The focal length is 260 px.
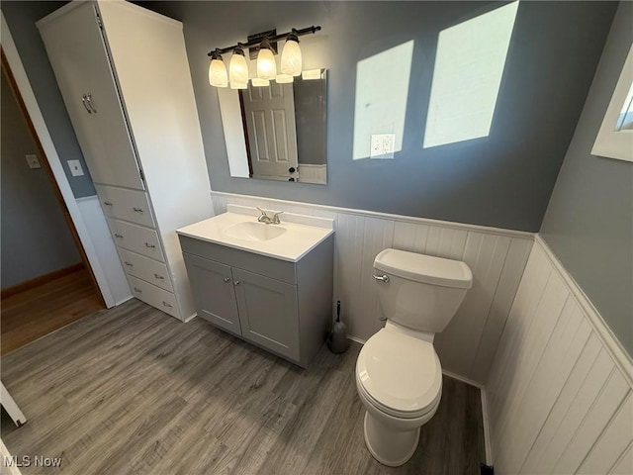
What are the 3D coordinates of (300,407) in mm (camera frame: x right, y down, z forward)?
(-91, 943, 1419)

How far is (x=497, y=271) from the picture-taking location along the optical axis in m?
1.26

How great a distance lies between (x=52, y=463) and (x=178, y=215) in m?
1.42

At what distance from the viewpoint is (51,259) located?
267 cm

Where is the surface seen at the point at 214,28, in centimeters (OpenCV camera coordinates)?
(-63, -128, 156)

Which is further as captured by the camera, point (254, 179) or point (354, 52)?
point (254, 179)

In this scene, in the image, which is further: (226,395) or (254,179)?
(254,179)

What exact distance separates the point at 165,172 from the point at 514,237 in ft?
6.87

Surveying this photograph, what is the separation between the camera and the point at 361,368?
1123 millimetres

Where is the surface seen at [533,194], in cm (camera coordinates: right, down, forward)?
(93, -18, 109)

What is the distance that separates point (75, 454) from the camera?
4.01 ft

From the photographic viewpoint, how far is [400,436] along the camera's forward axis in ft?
3.67

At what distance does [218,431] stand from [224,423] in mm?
46

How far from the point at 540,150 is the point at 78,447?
8.20 feet

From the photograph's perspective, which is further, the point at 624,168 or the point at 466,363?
the point at 466,363

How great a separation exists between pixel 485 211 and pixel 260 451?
1567 millimetres

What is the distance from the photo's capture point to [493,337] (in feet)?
4.52

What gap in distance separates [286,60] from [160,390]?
199cm

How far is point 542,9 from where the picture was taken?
36.0 inches

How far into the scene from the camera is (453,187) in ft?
4.05

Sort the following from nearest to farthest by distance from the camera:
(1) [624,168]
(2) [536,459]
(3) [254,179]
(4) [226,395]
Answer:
(1) [624,168] < (2) [536,459] < (4) [226,395] < (3) [254,179]

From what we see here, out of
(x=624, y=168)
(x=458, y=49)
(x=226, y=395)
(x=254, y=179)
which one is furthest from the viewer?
(x=254, y=179)

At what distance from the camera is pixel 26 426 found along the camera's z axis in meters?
1.34
